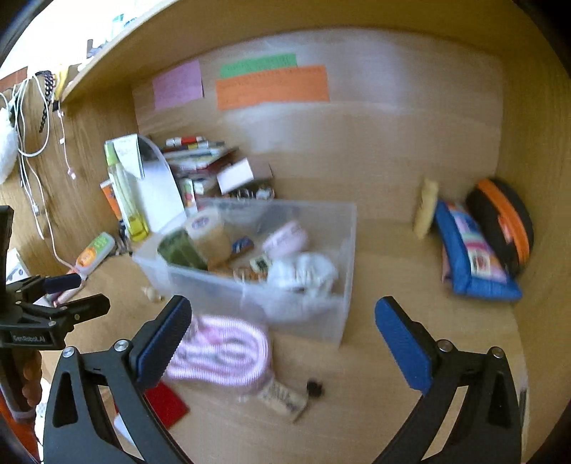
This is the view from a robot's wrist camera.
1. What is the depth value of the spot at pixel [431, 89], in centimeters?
Roughly 22.3cm.
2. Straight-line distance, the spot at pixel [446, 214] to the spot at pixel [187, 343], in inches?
About 15.0in.
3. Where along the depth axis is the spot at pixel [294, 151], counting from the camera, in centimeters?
36.8cm or so.
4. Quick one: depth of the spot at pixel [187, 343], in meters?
Around 0.190m.
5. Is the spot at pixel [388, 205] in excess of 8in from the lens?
Yep.
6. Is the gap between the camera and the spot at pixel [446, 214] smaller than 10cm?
Nope.
